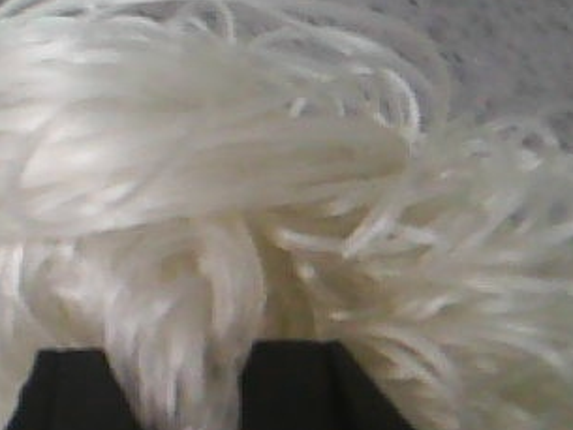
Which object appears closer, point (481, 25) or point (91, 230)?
point (91, 230)

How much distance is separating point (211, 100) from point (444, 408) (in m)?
0.06

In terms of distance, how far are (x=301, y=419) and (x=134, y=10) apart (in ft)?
0.90

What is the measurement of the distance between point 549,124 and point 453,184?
212 mm

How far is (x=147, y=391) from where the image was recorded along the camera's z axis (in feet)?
0.35

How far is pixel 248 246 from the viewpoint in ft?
0.43

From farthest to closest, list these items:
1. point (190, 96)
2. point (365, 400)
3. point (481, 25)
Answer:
point (481, 25) > point (190, 96) > point (365, 400)

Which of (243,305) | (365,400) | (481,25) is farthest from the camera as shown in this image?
(481,25)

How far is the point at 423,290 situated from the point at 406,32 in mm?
230

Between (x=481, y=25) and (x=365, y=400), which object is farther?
(x=481, y=25)

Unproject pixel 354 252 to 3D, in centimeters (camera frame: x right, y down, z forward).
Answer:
(1.0, 0.6, 14.1)

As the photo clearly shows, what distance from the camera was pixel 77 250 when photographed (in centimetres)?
13.2

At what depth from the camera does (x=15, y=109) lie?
141 mm

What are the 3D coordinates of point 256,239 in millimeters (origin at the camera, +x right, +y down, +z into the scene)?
(-4, 4, 135)

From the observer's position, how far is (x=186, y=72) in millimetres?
145

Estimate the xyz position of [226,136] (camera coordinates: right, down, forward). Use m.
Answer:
(-0.009, -0.012, 0.140)

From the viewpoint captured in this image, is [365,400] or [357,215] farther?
[357,215]

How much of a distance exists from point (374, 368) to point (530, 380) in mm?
24

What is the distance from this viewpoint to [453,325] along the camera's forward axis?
14.0 centimetres

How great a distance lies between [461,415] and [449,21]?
0.25 meters

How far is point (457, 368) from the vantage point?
138 mm

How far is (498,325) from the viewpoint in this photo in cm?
14.1

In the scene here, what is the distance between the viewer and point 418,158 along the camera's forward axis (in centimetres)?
15.1
